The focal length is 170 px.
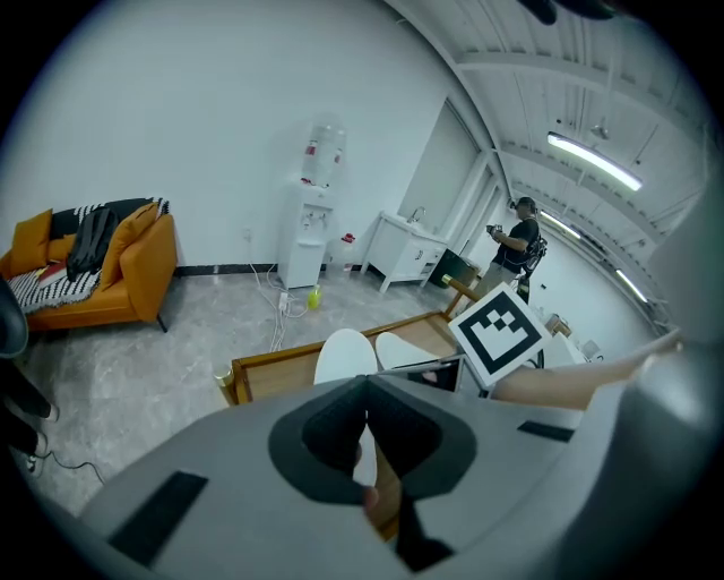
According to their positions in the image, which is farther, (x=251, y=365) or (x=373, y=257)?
(x=373, y=257)

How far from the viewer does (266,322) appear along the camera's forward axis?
3.488 ft

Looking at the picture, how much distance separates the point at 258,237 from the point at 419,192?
200.0cm

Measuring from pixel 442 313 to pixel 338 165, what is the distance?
122.8 centimetres

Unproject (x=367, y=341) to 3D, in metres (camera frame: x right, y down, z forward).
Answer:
(0.012, 0.102, 0.334)

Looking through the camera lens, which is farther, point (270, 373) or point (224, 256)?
point (224, 256)

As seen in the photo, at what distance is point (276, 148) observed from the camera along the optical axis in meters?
0.93

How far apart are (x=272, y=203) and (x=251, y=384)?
137.3 cm

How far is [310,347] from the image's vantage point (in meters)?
0.29

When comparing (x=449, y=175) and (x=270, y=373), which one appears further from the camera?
(x=449, y=175)

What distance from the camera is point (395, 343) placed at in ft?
1.26

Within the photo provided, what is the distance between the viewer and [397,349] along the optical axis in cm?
37.1

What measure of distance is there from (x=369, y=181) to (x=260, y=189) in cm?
98.2

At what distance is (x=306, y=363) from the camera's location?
10.61 inches

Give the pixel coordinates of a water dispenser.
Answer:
[308, 232]

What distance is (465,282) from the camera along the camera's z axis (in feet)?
10.44

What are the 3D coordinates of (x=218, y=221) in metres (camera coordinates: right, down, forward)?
(-1.056, -0.516, 1.000)

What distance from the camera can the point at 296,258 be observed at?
1.29 metres
